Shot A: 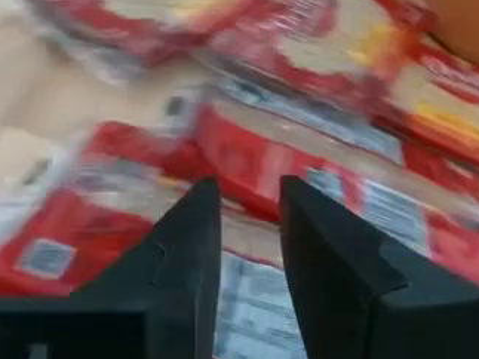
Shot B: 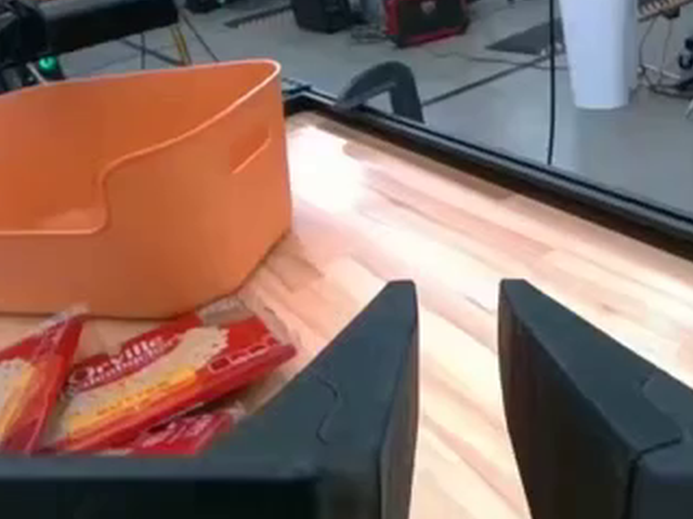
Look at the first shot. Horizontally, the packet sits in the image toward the left.
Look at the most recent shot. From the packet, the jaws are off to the right as seen in the photo.
